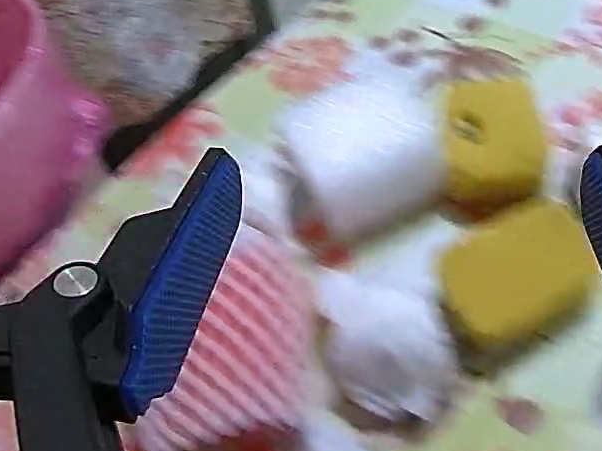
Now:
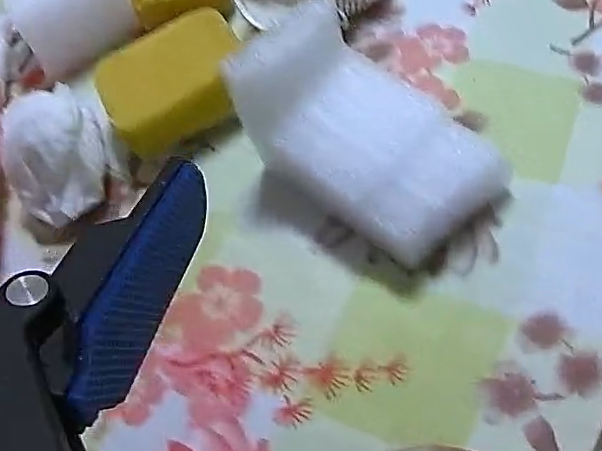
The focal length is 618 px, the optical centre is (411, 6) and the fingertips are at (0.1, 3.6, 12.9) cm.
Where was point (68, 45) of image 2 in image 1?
[374, 212]
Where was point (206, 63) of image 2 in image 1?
[567, 266]
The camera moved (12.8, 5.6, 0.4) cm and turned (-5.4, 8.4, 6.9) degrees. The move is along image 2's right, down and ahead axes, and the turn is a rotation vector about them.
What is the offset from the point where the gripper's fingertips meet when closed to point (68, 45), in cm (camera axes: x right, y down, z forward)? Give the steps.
Match in image 1: (374, 212)
Lens distortion: too large to triangulate
Depth ≈ 28.6 cm
Right of the camera ≈ -17.8 cm
Down from the camera ≈ 2.0 cm
From the fingertips = (right, down, depth) - fingertips = (-17.8, 2.0, 28.6) - (0.1, 3.6, 12.9) = (-17.9, -1.6, 15.7) cm
Between the fingers? no
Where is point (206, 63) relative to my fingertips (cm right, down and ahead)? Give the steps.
Match in image 1: (567, 266)
Lens distortion: too large to triangulate
Depth ≈ 25.2 cm
Right of the camera ≈ -8.7 cm
Down from the camera ≈ 2.4 cm
From the fingertips = (right, down, depth) - fingertips = (-8.7, 2.4, 25.2) - (0.1, 3.6, 12.9) = (-8.8, -1.2, 12.3) cm
Between the fingers? no
